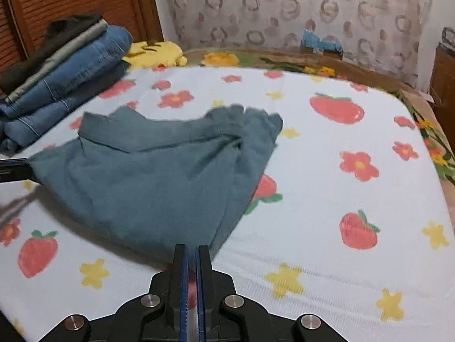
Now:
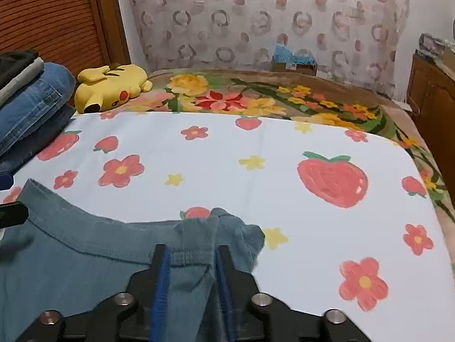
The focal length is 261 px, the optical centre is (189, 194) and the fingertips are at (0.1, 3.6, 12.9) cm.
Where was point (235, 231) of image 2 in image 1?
[260, 114]
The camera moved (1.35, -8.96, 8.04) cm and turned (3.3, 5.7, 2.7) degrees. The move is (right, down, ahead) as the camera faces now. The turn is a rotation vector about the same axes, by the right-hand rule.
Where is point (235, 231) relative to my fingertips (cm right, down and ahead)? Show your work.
Match in image 1: (260, 114)
Lens distortion: too large to triangulate
Depth ≈ 18.2 cm
Right of the camera = (x − centre x) × depth / focal length = (235 − 189) × 18.2 / 261 = 3.2 cm
Down from the camera = (y − centre y) × depth / focal length = (231 − 194) × 18.2 / 261 = 2.6 cm
Offset = (right, down, depth) − fingertips = (3.2, 2.6, 18.2) − (0.1, 3.6, 12.9) = (3.1, -1.0, 5.3) cm
Would the fingertips close on that exact spot? no
